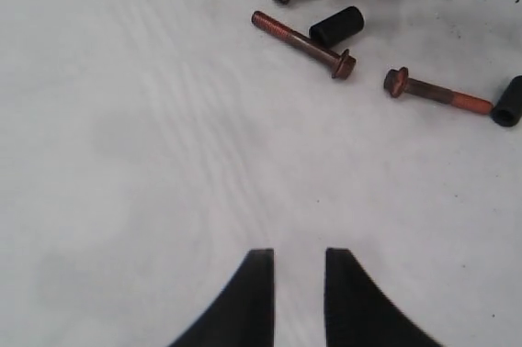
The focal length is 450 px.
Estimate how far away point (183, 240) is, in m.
0.23
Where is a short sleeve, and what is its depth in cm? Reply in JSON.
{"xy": [335, 27], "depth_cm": 28.9}
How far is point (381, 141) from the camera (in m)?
0.28
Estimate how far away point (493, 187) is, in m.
0.28
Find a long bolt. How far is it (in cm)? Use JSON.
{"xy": [304, 44], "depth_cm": 28.6}
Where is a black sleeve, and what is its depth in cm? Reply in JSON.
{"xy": [515, 99], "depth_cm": 29.5}
